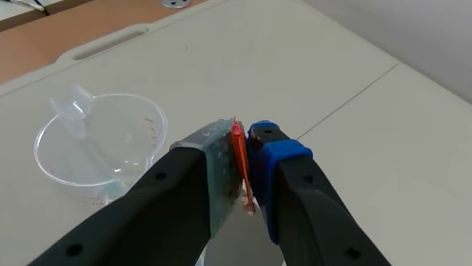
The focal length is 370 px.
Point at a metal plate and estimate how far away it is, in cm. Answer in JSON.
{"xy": [171, 0], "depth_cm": 93.8}
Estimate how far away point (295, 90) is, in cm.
45.2
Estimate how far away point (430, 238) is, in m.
0.34
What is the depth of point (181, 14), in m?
0.53
